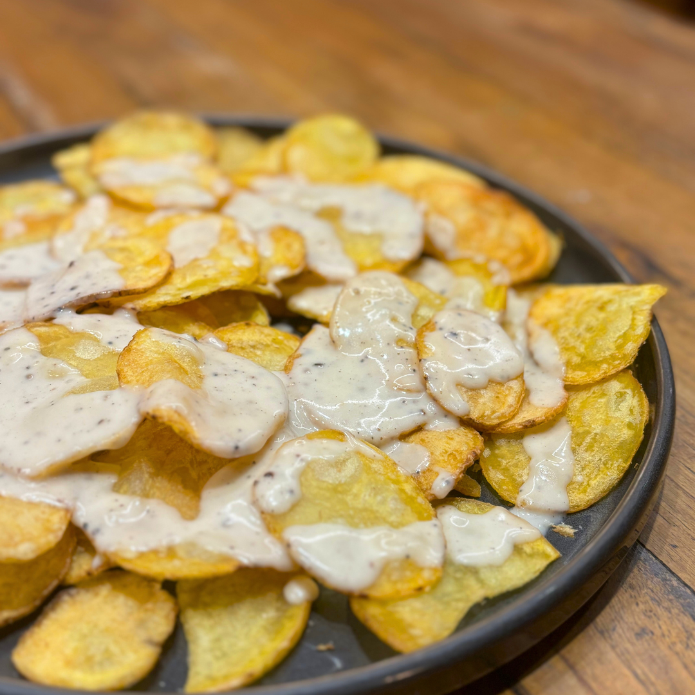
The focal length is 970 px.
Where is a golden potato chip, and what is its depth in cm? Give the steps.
Location: (452, 593)
Edge pixels: (375, 633), (546, 541)
Apparent size = sqrt((546 - 375)**2 + (633 - 541)**2) = 194 px
Physical size ~ 5.5 cm
Depth = focal length * physical size / apparent size = 970 * 5.5 / 194 = 27.5 cm
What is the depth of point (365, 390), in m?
0.321
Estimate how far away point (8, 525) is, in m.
0.274
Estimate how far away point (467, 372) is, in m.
0.324
